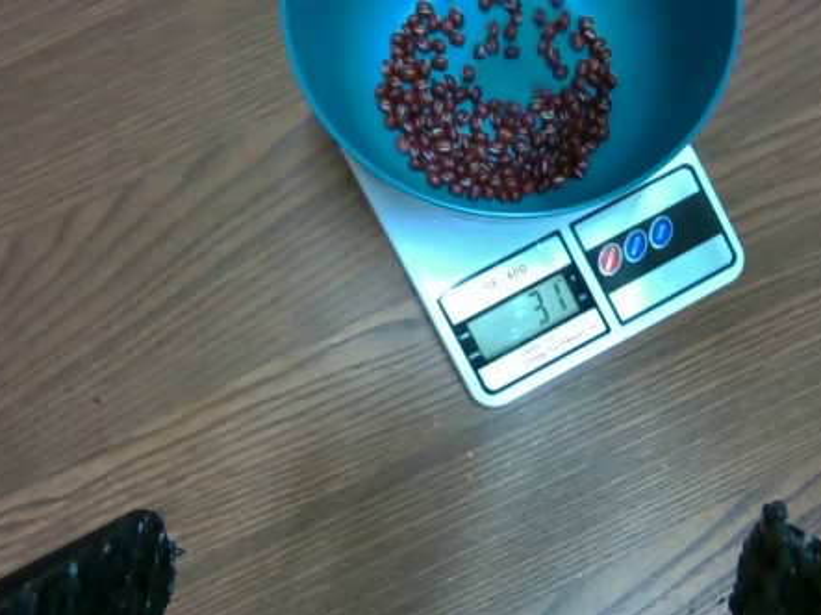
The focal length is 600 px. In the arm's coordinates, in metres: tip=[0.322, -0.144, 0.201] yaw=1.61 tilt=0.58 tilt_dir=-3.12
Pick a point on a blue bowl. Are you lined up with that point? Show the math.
Blue bowl: at (671, 36)
Where the gripper would land: (459, 453)
Offset right in the image ~ 0.089 m
Offset up in the image ~ 0.182 m
Image right, in the arm's axes = (cos(yaw), sin(yaw)) = (cos(1.61), sin(1.61)) = (-0.039, 0.999)
Image up, in the arm's axes = (-sin(yaw), cos(yaw)) = (-0.999, -0.039)
Move = offset right * image right + offset up * image up = 0.089 * (-0.039, 0.999) + 0.182 * (-0.999, -0.039) = (-0.185, 0.082) m
Target = tip + move = (0.322, -0.144) + (-0.185, 0.082) = (0.137, -0.062) m
Length of the move = sqrt((-0.185)**2 + 0.082**2) = 0.202 m
Lined up (within 0.02 m)? 0.202 >= 0.02, so no
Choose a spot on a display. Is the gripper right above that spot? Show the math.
Display: at (530, 313)
Where the gripper would land: (459, 453)
Offset right in the image ~ 0.034 m
Offset up in the image ~ 0.068 m
Image right, in the arm's axes = (cos(yaw), sin(yaw)) = (cos(1.61), sin(1.61)) = (-0.039, 0.999)
Image up, in the arm's axes = (-sin(yaw), cos(yaw)) = (-0.999, -0.039)
Move = offset right * image right + offset up * image up = 0.034 * (-0.039, 0.999) + 0.068 * (-0.999, -0.039) = (-0.069, 0.031) m
Target = tip + move = (0.322, -0.144) + (-0.069, 0.031) = (0.253, -0.113) m
Length of the move = sqrt((-0.069)**2 + 0.031**2) = 0.076 m
Lined up (within 0.02 m)? 0.076 >= 0.02, so no
